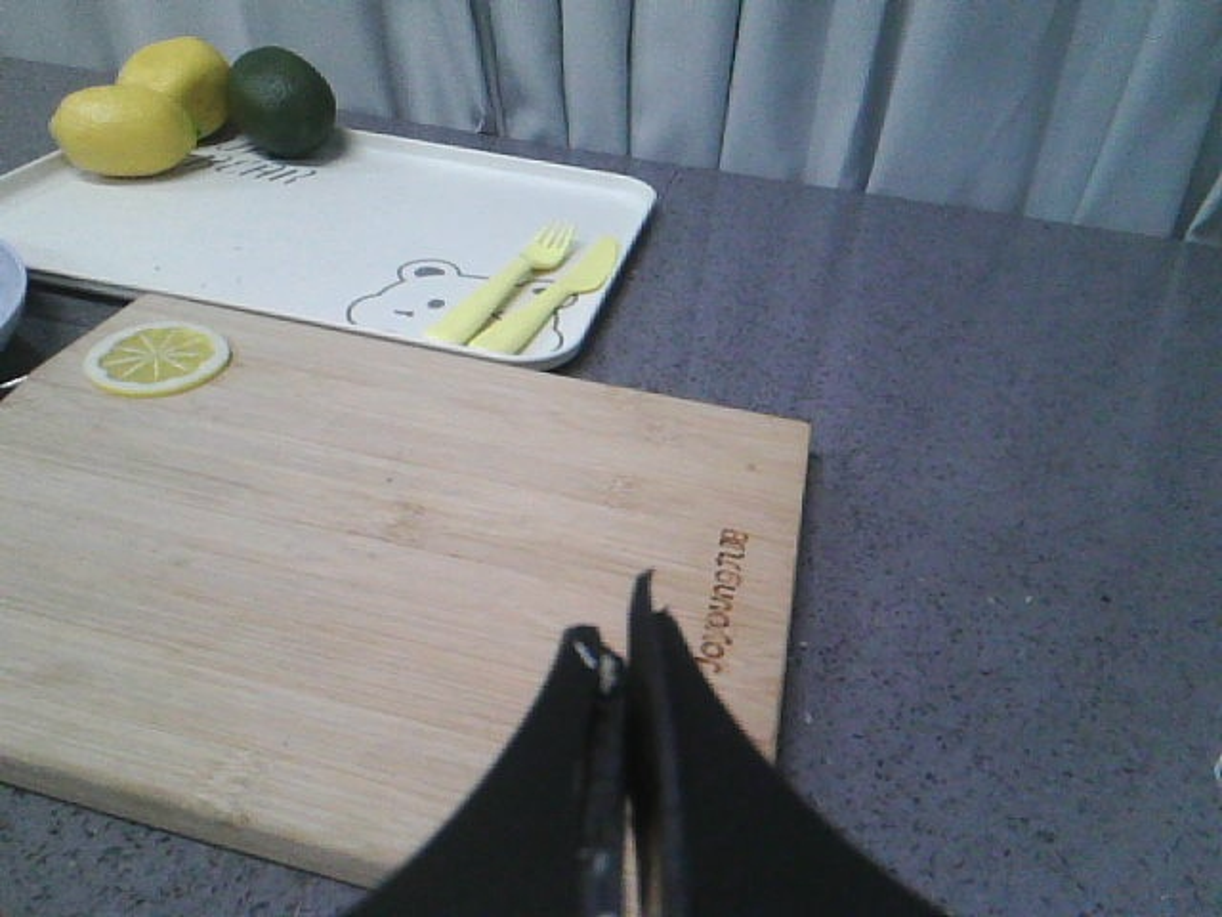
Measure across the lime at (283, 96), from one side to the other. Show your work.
Physical size ≈ 6.3 cm
Edge pixels: (247, 133), (313, 67)
Size in the image = √((313 - 247)² + (133 - 67)²) = 93 px
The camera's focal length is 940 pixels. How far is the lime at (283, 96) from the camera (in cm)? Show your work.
Depth = focal length × physical size / size in the image = 940 × 6.3 / 93 = 63.7 cm
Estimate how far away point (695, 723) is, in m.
0.09
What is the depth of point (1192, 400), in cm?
49.8
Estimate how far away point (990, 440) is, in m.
0.45
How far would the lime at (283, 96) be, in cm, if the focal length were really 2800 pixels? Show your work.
Depth = focal length × physical size / size in the image = 2800 × 6.3 / 93 = 189.7 cm
